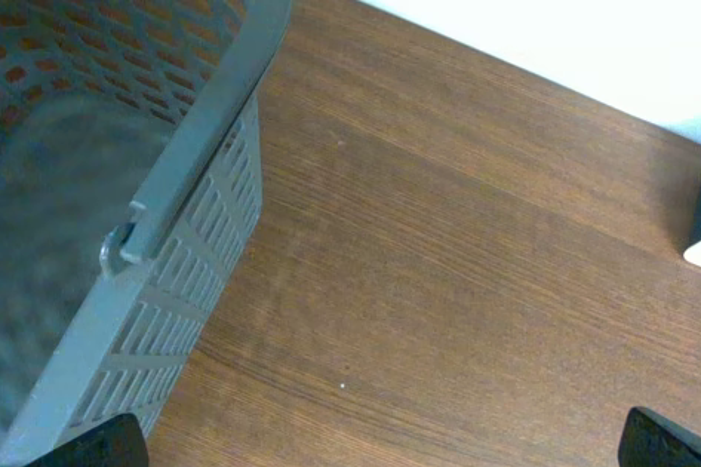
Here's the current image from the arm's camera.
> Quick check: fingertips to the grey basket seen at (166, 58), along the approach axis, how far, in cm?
33.4
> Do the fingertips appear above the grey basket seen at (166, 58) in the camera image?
no
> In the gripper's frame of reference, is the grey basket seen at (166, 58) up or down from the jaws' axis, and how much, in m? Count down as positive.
-0.055
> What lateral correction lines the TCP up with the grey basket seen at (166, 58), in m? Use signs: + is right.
-0.172
